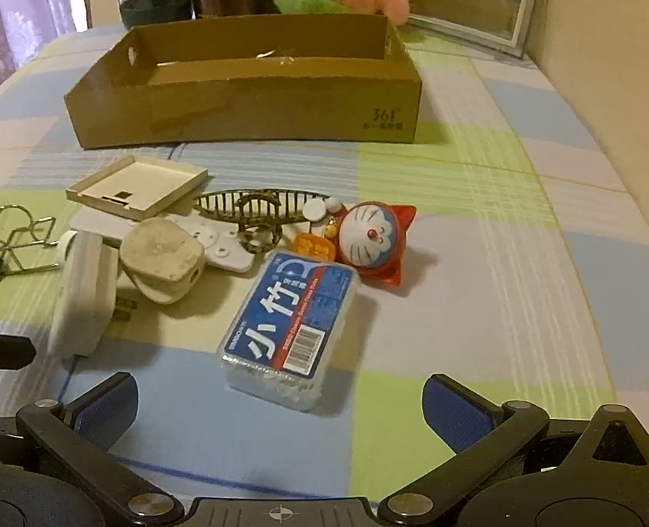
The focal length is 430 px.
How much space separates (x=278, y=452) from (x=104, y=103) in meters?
0.339

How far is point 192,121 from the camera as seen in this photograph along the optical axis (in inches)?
14.87

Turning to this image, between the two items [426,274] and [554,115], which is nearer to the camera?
[426,274]

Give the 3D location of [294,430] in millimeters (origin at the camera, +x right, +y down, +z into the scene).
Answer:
(-14, 87, 219)

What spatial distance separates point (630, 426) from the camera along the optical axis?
0.237ft

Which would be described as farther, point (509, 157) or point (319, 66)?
point (319, 66)

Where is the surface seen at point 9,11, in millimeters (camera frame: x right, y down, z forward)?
(-1277, -1078, 1271)

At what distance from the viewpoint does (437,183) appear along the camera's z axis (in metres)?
0.363

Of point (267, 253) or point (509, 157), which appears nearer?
point (267, 253)

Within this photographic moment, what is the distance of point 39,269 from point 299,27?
1.375 ft

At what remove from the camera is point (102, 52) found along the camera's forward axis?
0.585 m

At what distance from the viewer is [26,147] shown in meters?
0.403

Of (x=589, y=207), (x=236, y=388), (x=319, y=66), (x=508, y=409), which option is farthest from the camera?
(x=319, y=66)

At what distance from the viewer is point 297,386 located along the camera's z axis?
0.211 m

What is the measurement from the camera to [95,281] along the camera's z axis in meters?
0.218

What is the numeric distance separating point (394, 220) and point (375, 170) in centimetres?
12.0

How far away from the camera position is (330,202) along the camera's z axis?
280 millimetres

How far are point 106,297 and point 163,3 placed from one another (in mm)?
573

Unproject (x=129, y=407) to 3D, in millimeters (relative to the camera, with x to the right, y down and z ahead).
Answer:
(-54, 41, 111)

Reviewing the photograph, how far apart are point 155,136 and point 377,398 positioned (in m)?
0.313

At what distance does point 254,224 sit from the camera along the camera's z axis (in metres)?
0.297

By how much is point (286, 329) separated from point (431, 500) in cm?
17.0

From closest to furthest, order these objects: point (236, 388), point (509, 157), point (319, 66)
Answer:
point (236, 388), point (509, 157), point (319, 66)
